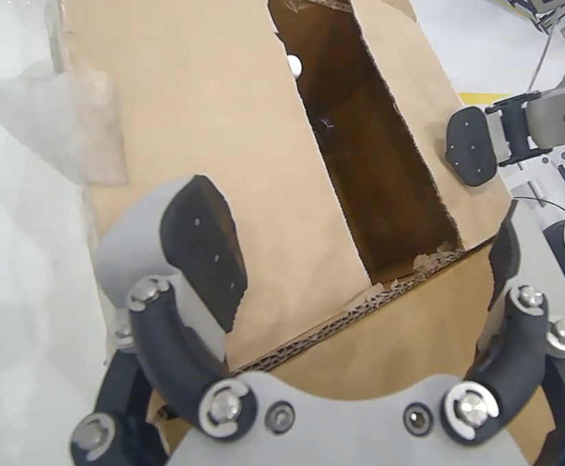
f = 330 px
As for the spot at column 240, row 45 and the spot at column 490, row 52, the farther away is the spot at column 490, row 52.
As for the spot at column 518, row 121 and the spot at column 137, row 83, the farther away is the spot at column 518, row 121.
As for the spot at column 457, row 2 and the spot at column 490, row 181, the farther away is the spot at column 457, row 2.
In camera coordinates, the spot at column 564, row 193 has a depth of 219.0 cm.
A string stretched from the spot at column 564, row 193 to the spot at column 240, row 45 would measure 302.5 cm.
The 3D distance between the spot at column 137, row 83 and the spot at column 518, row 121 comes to 24.2 cm.
